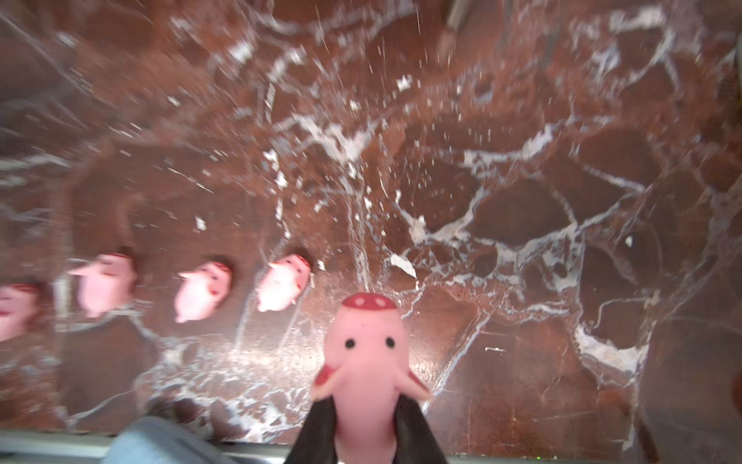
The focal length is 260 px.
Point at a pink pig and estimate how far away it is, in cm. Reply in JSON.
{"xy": [284, 282], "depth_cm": 21.2}
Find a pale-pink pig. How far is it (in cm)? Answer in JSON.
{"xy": [364, 376], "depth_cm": 7.5}
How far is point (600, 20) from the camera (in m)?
0.244
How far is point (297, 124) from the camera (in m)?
0.246
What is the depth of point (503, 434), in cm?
22.7
